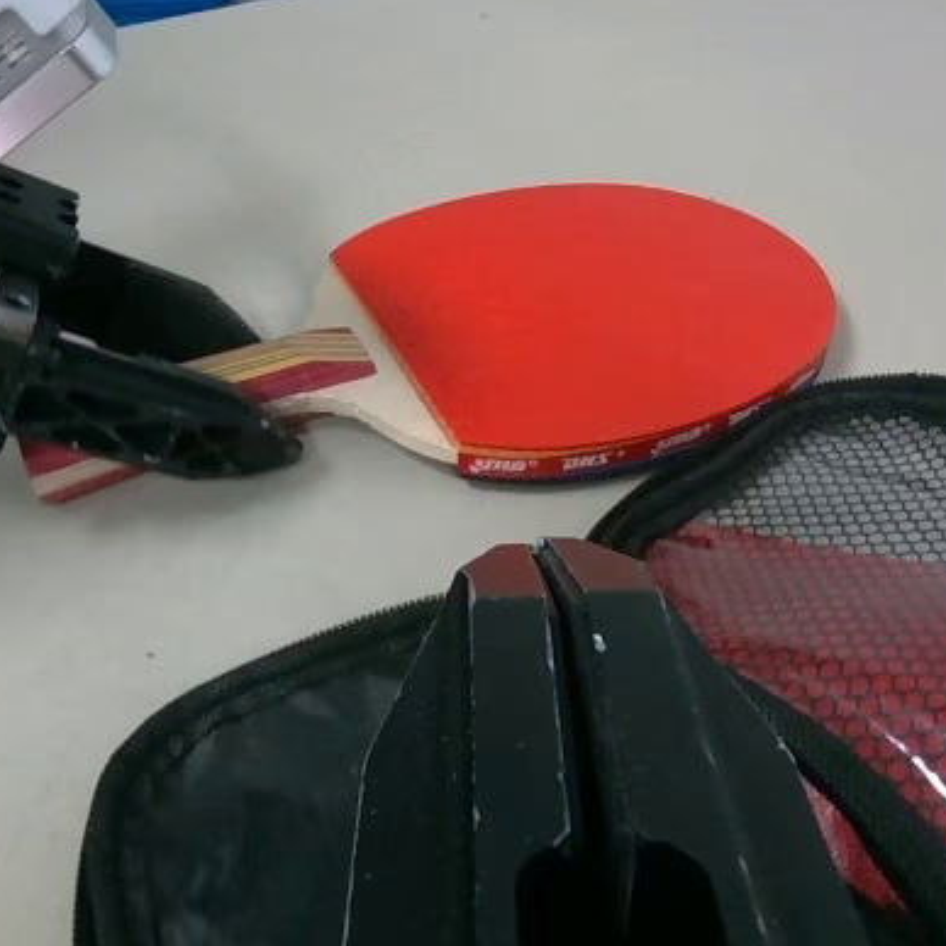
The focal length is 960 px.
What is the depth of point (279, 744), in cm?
18.7
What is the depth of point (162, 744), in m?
0.189
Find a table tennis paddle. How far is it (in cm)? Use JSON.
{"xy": [559, 327], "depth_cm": 27.4}
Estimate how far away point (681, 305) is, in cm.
27.9
